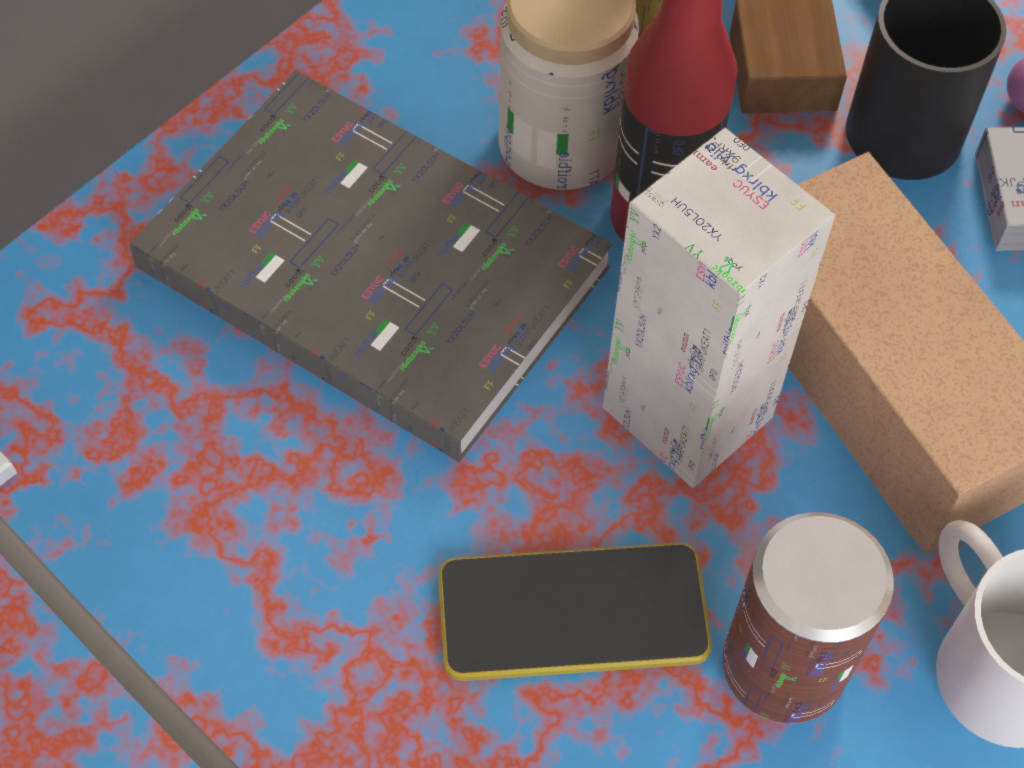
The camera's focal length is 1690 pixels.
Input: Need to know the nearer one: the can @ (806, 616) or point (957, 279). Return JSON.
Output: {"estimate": "can @ (806, 616)"}
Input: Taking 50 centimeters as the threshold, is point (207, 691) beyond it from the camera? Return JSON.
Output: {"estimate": true}
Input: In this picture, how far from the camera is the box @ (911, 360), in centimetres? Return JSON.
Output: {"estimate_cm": 90.4}
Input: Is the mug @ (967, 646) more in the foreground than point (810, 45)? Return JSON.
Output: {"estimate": true}
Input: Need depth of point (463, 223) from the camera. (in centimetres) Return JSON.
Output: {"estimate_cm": 100.6}
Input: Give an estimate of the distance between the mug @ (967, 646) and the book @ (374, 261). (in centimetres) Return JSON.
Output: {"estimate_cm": 39.7}
